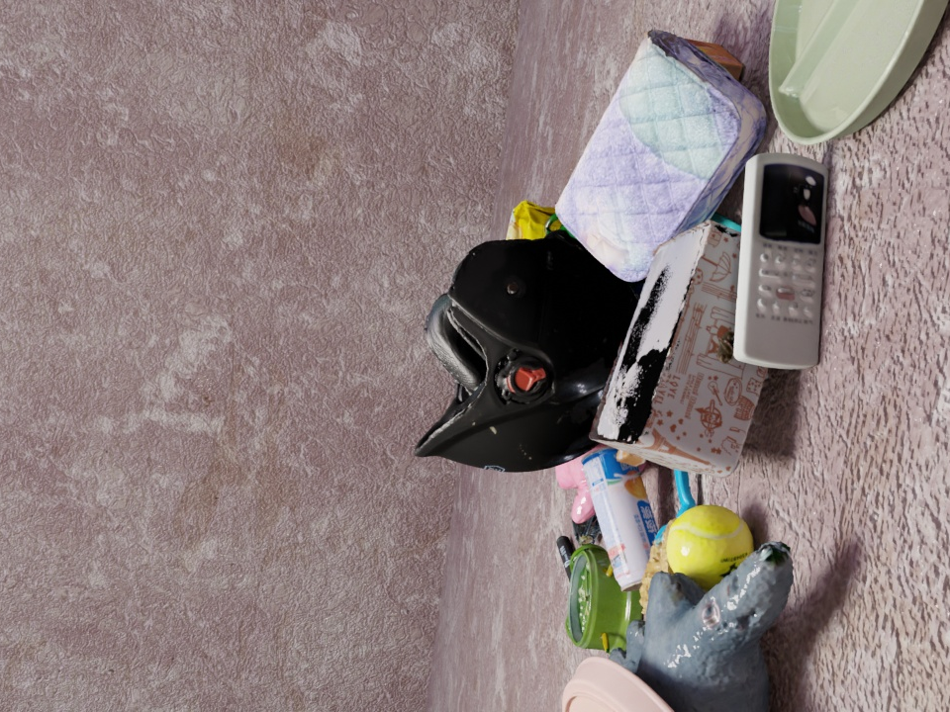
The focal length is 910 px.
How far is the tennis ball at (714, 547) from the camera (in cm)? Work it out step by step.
Edge pixels: (670, 571), (736, 514)
True size: about 6.6 cm
Size in the image = sqrt((736 - 670)^2 + (571 - 514)^2) = 87 px
Depth = focal length * true size / size in the image = 910 * 6.6 / 87 = 69.0 cm
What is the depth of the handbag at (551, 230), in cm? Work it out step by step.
Edge pixels: (544, 221), (639, 290)
True size: about 13.7 cm
Size in the image = sqrt((639 - 544)^2 + (290 - 221)^2) = 117 px
Depth = focal length * true size / size in the image = 910 * 13.7 / 117 = 106.6 cm
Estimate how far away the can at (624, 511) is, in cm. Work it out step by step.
Edge pixels: (601, 449), (638, 587)
True size: about 13.9 cm
Size in the image = sqrt((638 - 601)^2 + (587 - 449)^2) = 143 px
Depth = focal length * true size / size in the image = 910 * 13.9 / 143 = 88.5 cm
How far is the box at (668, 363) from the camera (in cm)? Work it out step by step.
Edge pixels: (737, 234), (655, 464)
True size: about 20.4 cm
Size in the image = sqrt((737 - 655)^2 + (464 - 234)^2) = 244 px
Depth = focal length * true size / size in the image = 910 * 20.4 / 244 = 76.1 cm
